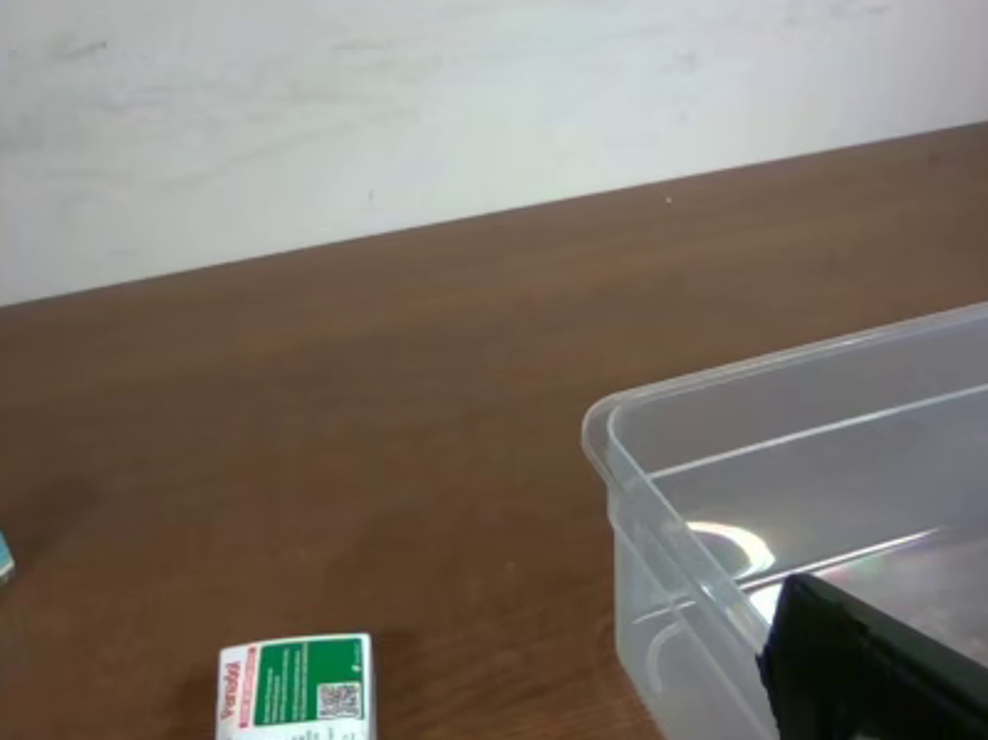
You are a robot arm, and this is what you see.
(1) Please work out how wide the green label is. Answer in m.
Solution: 0.033 meters
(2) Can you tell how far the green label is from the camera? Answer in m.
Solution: 0.260 meters
